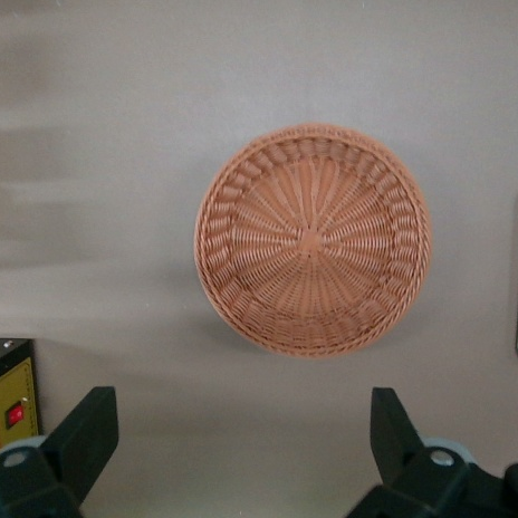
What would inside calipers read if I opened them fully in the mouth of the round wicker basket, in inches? 10.9 inches.
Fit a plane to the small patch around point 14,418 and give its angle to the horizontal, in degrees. 87 deg.
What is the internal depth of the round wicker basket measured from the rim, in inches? 1.8 inches.
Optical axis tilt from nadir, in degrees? 10 deg.
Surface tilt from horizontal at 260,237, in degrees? 2 deg.
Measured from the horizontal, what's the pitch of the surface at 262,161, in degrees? 50 deg.
